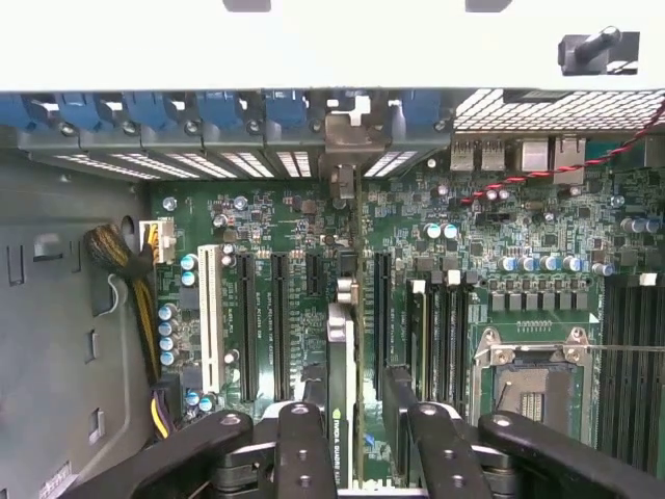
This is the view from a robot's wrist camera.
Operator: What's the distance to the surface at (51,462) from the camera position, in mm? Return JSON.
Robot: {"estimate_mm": 160}
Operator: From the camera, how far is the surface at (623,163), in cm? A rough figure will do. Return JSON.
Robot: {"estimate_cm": 25}
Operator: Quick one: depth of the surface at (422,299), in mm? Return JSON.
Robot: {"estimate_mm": 224}
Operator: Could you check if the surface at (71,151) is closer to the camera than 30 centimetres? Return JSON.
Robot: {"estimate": true}
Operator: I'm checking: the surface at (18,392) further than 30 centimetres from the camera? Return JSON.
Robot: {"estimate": false}
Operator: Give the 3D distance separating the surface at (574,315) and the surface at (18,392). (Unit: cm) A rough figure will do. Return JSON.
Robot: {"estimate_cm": 29}
